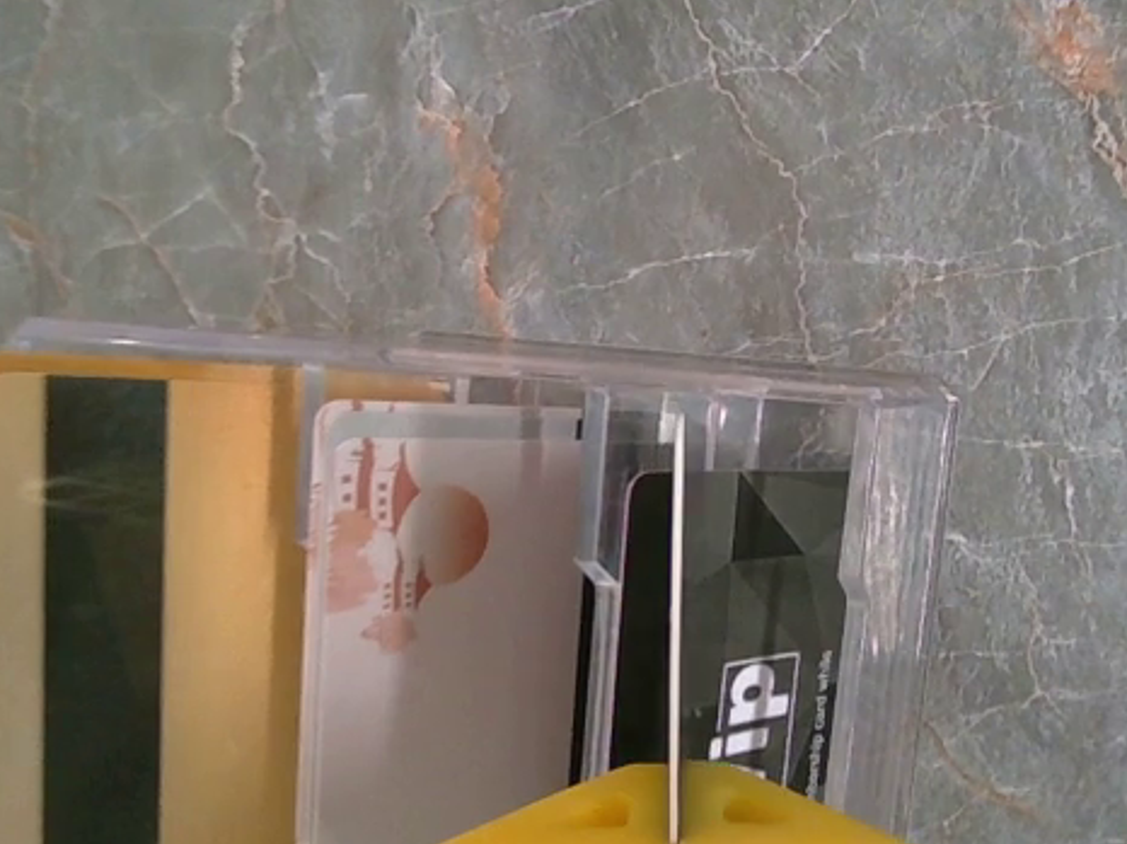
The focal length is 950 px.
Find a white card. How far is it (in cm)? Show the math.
Pixel: (434, 675)
Endpoints: (305, 654), (573, 667)
Apparent size = √((573 − 305)² + (667 − 654)²) = 268 px
True size ≈ 3.5 cm
Depth = focal length × true size ÷ apparent size = 950 × 3.5 ÷ 268 = 12.4 cm
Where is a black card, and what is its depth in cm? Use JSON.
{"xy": [748, 603], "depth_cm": 13.4}
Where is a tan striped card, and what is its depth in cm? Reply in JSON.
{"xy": [107, 702], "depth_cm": 11.7}
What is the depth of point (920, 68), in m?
0.153
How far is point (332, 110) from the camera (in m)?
0.165
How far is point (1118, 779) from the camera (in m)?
0.160
